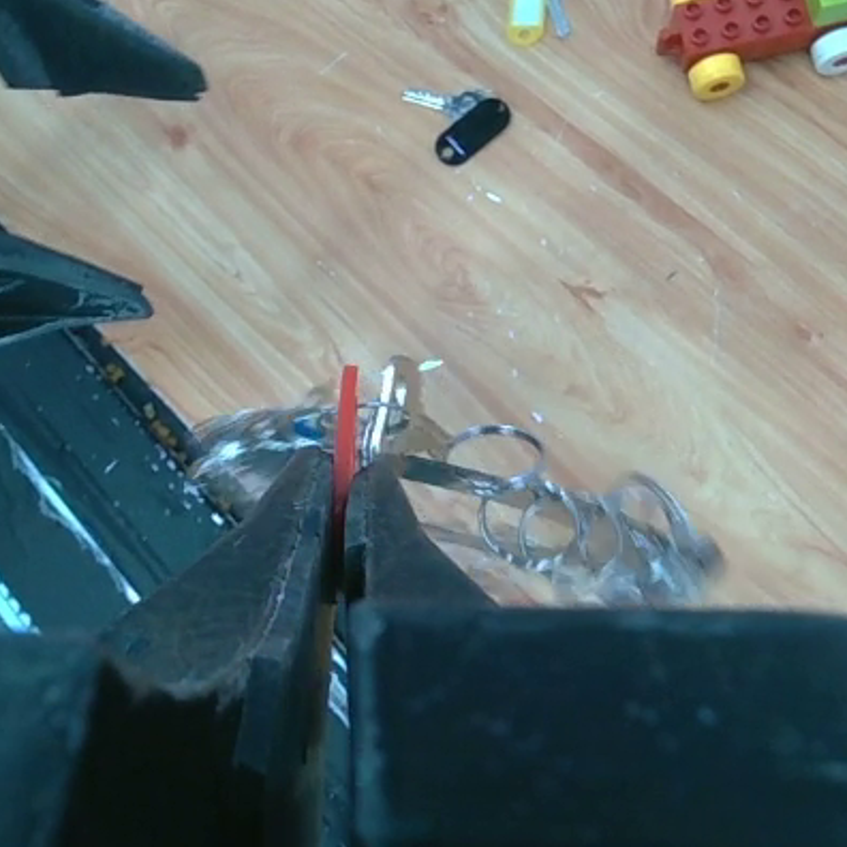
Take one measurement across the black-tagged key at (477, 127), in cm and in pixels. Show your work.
Actual size ≈ 4.8 cm
Edges: (439, 159), (505, 105)
Apparent size = √((505 - 439)² + (159 - 105)²) = 85 px
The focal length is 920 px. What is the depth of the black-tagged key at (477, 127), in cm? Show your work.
Depth = focal length × actual size / apparent size = 920 × 4.8 / 85 = 52.0 cm
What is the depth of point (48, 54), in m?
0.31
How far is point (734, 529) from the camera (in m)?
0.45
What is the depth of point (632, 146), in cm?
50.3
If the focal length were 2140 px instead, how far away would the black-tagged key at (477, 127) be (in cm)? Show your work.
Depth = focal length × actual size / apparent size = 2140 × 4.8 / 85 = 120.8 cm
